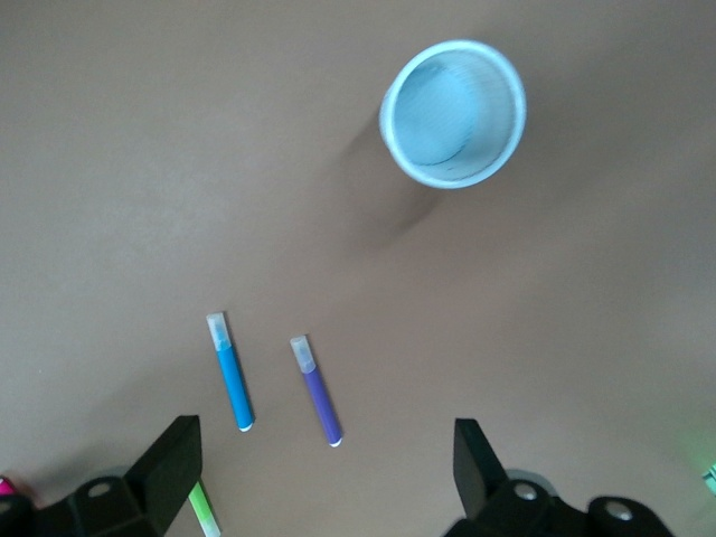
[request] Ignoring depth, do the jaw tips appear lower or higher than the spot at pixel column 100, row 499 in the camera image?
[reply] Higher.
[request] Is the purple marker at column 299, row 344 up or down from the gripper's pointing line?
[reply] Down.
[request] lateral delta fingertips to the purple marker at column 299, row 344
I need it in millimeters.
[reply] Left: 47 mm.
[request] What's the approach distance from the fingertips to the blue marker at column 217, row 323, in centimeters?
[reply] 25.0 cm.
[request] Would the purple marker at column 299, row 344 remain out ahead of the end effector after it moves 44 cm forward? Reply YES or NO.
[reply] NO.
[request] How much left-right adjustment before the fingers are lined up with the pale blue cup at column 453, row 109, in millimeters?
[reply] Right: 90 mm.
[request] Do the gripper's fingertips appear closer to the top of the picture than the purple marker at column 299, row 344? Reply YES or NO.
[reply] NO.
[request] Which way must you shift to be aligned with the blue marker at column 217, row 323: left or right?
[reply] Left.
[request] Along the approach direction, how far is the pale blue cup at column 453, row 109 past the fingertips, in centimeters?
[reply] 21.7 cm.
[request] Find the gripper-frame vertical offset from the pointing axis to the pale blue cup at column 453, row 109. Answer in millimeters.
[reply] Up: 170 mm.
